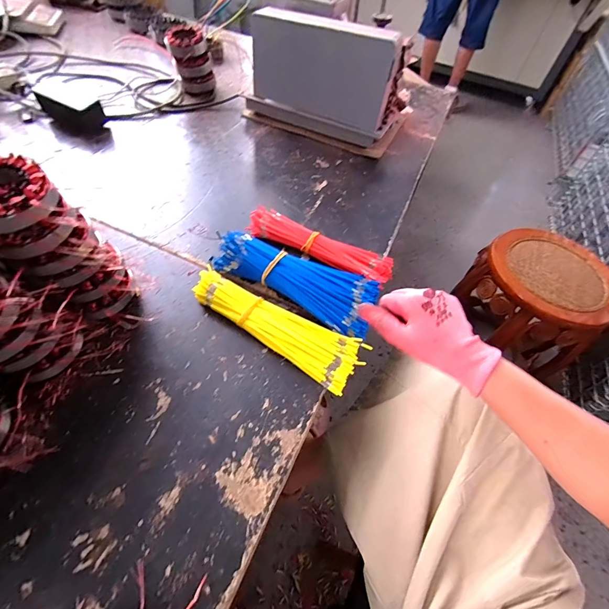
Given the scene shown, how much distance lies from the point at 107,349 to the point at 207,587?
0.281 meters

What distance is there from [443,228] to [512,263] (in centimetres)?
68.9

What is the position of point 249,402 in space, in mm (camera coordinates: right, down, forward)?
(-65, 115, 395)

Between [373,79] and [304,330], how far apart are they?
1.679 ft

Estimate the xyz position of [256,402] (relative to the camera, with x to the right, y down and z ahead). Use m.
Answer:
(-0.057, 0.116, 0.395)

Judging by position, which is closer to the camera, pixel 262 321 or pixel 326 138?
pixel 262 321

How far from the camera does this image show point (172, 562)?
0.304m

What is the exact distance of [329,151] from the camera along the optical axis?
730 mm

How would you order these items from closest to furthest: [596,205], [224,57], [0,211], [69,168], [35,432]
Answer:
1. [0,211]
2. [35,432]
3. [69,168]
4. [224,57]
5. [596,205]

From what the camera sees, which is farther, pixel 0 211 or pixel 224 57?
pixel 224 57

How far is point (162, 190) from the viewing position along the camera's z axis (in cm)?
60.1

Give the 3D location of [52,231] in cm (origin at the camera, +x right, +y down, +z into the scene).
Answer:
(-24.7, -7.2, 32.7)

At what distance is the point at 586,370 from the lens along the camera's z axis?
86.7 centimetres

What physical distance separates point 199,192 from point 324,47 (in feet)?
1.196

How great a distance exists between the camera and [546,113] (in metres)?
2.090

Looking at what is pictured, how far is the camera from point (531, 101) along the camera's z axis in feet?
7.235

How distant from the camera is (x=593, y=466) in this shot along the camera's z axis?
305 mm

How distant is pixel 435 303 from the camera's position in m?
0.359

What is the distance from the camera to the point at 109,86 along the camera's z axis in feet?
2.593

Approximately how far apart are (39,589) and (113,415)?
150mm

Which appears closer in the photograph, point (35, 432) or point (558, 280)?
point (35, 432)

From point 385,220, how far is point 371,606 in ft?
1.832

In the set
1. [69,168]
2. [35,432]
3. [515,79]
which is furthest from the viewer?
[515,79]
